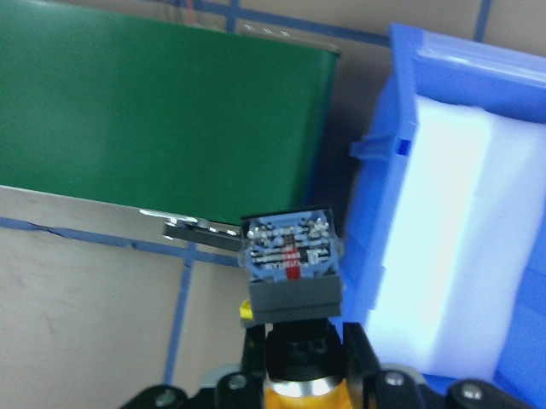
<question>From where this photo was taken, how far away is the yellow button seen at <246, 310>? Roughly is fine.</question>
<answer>Measured from the camera, the yellow button seen at <246, 310> is 16 centimeters away.</answer>
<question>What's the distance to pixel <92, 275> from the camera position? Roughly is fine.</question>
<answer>The estimated depth of pixel <92, 275> from the camera is 40 centimeters.</answer>
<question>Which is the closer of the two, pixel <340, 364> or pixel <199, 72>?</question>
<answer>Of the two, pixel <340, 364> and pixel <199, 72>, the one nearest the camera is pixel <340, 364>.</answer>
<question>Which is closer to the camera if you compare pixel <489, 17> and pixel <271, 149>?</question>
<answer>Of pixel <489, 17> and pixel <271, 149>, the shallower in depth is pixel <271, 149>.</answer>
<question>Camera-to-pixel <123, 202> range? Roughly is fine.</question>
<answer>The distance from the camera to pixel <123, 202> is 31 centimeters.</answer>
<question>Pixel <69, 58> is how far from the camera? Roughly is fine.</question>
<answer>Pixel <69, 58> appears at a camera distance of 30 centimeters.</answer>
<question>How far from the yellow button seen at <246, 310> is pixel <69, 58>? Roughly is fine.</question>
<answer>Between pixel <69, 58> and the yellow button seen at <246, 310>, the distance is 26 centimeters.</answer>
